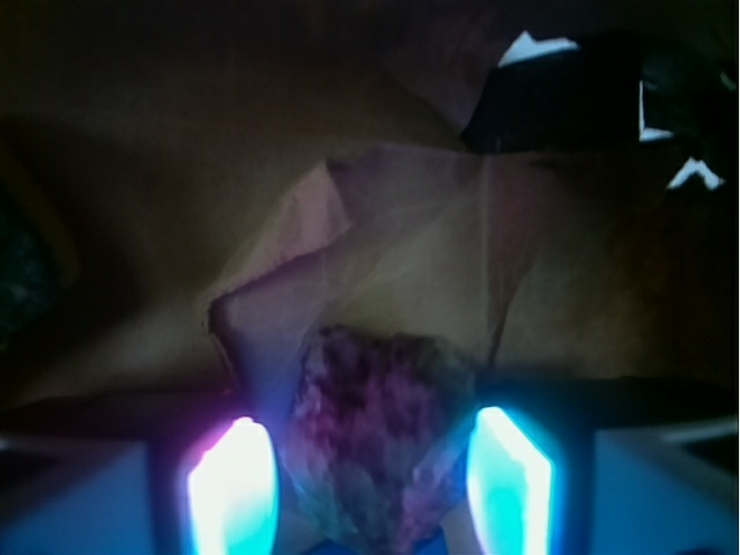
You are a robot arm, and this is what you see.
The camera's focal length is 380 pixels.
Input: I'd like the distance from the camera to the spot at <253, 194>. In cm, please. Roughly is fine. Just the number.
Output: 7
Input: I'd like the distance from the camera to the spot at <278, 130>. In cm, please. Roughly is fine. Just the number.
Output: 7
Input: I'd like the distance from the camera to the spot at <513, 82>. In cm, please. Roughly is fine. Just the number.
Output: 7
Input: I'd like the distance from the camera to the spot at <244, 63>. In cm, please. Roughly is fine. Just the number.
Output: 6
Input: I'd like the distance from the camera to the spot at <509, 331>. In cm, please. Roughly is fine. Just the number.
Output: 8
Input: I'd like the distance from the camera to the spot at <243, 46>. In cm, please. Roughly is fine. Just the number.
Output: 6
